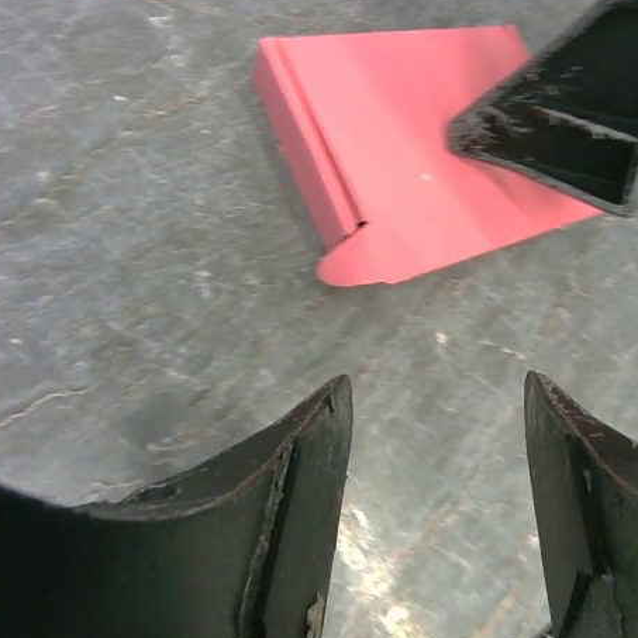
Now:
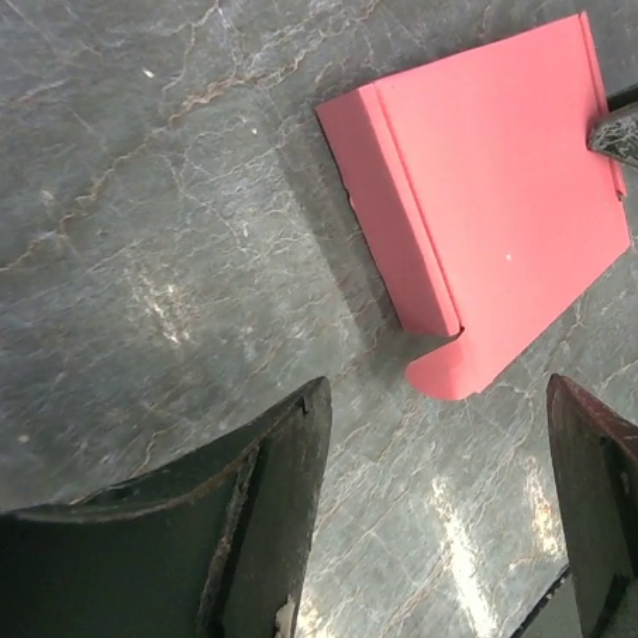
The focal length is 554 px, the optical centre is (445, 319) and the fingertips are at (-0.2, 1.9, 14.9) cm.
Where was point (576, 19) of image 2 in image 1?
[501, 31]
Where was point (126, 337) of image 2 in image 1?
[98, 273]
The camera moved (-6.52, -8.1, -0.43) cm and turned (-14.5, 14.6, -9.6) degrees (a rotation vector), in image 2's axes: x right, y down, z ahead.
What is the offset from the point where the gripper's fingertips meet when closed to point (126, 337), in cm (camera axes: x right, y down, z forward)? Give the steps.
Match in image 1: (98, 273)
Lens distortion: small
Corrected for the turn = (98, 273) rotated by (14.5, -14.6, 9.6) degrees = (-153, 2)
Parallax in y = 2 - 337 = -335 px
Pixels from centre = 2 - 319 = -317 px
Depth = (focal length · move down - pixels from centre · move ahead) / parallax = (554 · (-8.1) - (-317) · (-0.43)) / (-335) = (-4487.4 - 136.31) / (-335) = -4623.71 / (-335) = 13.8 cm
Right of the camera = (x - centre x) · depth / focal length = (126 - 445) · 13.8 / 554 = -7.9 cm
Down from the camera = (y - centre y) · depth / focal length = (337 - 319) · 13.8 / 554 = 0.4 cm
From the fingertips = (right, down, depth) - fingertips = (-7.9, 0.4, 13.8) - (-0.2, 1.9, 14.9) = (-7.7, -1.5, -1.1) cm
If I closed now, would that point be between the fingertips? no
